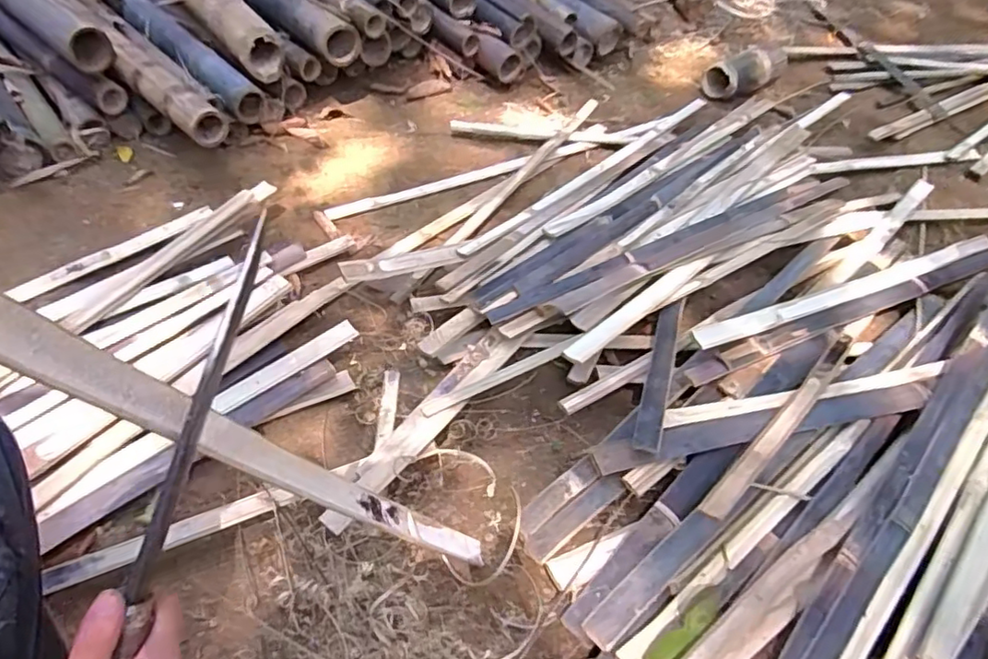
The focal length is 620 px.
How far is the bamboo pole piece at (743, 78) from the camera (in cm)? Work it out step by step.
Edges: (701, 93), (786, 54)
Real span ≈ 24.4 cm
Span in the image = √((786 - 701)² + (93 - 54)²) = 94 px
Distance from the camera = focal length × real span / span in the image = 620 × 24.4 / 94 = 160.9 cm
